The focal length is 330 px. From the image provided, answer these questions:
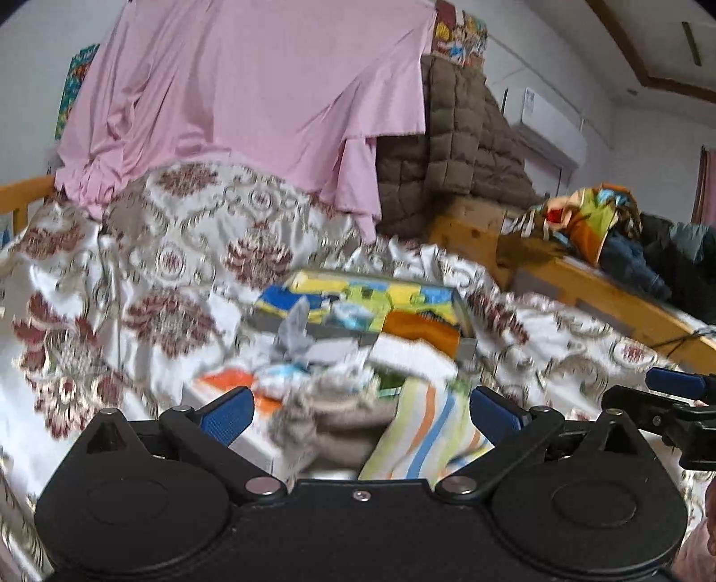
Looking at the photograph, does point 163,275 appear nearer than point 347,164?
Yes

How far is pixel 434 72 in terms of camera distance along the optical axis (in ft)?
2.716

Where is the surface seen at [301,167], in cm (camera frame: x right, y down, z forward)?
(-21.0, -49.1, 107.6)

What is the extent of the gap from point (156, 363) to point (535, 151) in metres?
2.145

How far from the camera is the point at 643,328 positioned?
445 mm

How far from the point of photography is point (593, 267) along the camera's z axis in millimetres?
561

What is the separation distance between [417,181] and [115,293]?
0.843 meters

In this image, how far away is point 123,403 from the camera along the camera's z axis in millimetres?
216

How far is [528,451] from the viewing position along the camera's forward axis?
0.070 metres

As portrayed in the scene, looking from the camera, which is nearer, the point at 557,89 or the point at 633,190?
the point at 557,89

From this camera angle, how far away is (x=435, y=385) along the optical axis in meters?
0.322

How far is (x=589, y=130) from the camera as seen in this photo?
1872mm

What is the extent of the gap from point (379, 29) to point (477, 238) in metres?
0.981

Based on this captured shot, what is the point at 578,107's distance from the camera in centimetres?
173.5

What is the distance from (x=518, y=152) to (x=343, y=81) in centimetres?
68.6

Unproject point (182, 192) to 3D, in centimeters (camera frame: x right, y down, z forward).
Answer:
(-40.4, -26.3, 64.7)

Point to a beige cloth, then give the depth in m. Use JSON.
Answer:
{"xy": [331, 421], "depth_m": 0.248}

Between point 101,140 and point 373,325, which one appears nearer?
point 373,325
